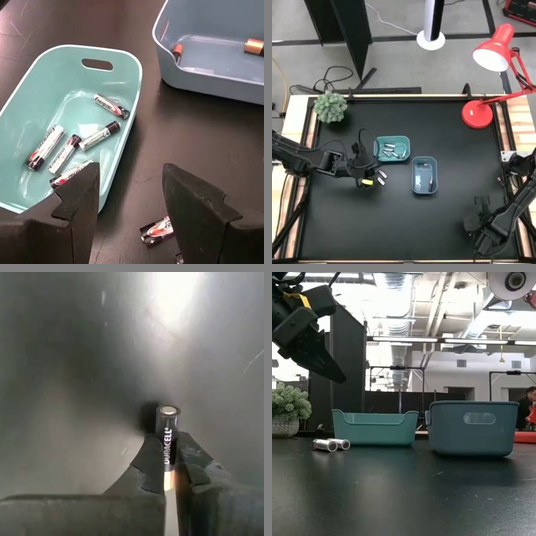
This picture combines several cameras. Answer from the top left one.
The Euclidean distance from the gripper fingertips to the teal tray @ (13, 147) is 13.9 cm.
